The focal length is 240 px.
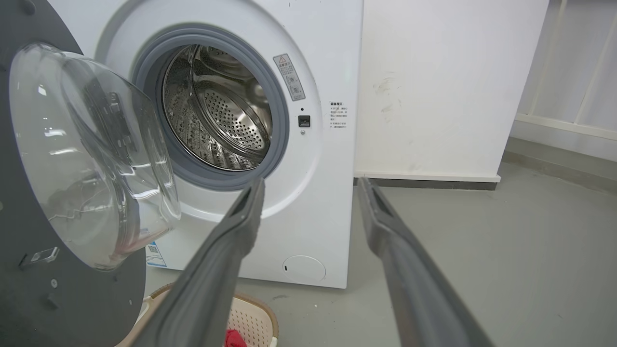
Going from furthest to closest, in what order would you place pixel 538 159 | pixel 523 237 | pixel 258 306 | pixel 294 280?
pixel 538 159, pixel 523 237, pixel 294 280, pixel 258 306

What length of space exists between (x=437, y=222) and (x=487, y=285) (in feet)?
0.918

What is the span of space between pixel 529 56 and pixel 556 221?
0.640m

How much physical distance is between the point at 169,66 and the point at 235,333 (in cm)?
61.7

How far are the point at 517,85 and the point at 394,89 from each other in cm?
46.4

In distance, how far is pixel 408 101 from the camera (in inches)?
37.87

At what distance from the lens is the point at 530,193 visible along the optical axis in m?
1.050

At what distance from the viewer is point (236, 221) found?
0.280 ft

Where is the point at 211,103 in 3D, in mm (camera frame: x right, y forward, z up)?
(-345, 867, 250)

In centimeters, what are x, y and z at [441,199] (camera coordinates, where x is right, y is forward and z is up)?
(59.7, 104.2, -12.3)

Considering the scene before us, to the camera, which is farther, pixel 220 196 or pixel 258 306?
pixel 220 196

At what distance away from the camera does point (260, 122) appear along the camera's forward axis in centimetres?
86.0

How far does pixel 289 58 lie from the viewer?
1.345ft

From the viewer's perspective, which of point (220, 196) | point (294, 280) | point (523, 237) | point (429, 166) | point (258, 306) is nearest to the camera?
point (258, 306)

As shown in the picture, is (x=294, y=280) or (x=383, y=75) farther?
(x=383, y=75)

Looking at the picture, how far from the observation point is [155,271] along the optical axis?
746 mm

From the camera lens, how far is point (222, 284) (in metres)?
0.069

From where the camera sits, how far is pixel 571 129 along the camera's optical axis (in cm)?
125.6

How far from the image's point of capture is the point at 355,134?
438 mm

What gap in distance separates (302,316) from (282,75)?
58.2cm

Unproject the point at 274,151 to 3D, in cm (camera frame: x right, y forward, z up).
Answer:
(-6.5, 49.4, 4.3)

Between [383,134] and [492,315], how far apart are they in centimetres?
71.0
